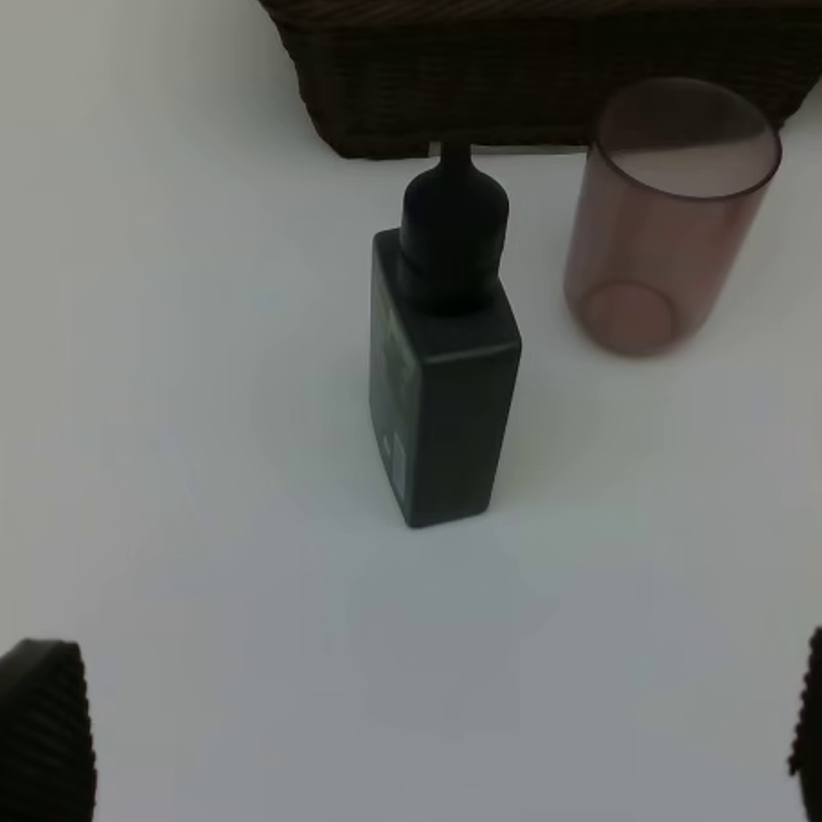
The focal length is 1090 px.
### fingertips to the mauve cup at [682, 166], forward component along the gripper's pointing direction only?
(1) 61.7 centimeters
(2) 31.3 centimeters
2

### my fingertips and the brown basket at [414, 54]: how far apart?
(1) 38.5 centimeters
(2) 75.7 centimeters
1

### Is the mauve cup at [682, 166] further left than the gripper is?
(1) Yes
(2) No
2

